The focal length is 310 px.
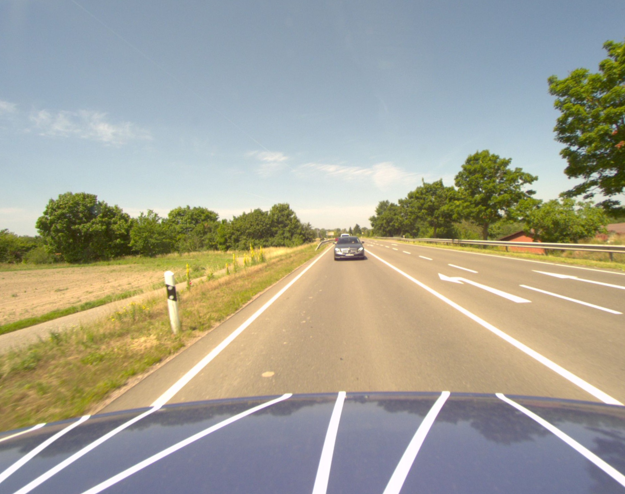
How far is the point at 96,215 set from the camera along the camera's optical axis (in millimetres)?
55211

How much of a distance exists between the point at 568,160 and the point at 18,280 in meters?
44.6

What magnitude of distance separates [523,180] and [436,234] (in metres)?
17.3

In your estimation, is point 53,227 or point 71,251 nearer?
point 53,227

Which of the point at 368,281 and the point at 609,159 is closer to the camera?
the point at 368,281

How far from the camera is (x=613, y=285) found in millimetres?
7747

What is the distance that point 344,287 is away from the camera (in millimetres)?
9587

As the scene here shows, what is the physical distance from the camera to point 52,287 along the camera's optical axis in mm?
24912

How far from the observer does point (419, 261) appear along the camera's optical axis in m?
16.7

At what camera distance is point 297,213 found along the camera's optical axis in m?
56.5

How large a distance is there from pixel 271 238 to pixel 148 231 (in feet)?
67.8

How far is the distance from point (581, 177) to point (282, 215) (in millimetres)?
45480

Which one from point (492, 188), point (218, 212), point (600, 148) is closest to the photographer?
point (600, 148)

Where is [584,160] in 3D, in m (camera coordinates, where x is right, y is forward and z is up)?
(11.44, 11.67, 3.62)

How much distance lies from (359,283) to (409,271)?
360 centimetres

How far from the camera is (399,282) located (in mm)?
9944

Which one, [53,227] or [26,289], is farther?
[53,227]

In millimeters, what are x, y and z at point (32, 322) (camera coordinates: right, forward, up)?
(-10141, 12458, -2759)

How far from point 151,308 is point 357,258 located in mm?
14450

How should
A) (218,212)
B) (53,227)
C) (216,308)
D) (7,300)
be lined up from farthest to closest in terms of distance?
(218,212) > (53,227) > (7,300) > (216,308)

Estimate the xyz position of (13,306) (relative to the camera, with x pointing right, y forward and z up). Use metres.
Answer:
(-15.26, 17.67, -3.03)

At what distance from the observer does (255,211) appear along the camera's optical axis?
57707 mm

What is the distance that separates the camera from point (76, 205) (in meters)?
51.5
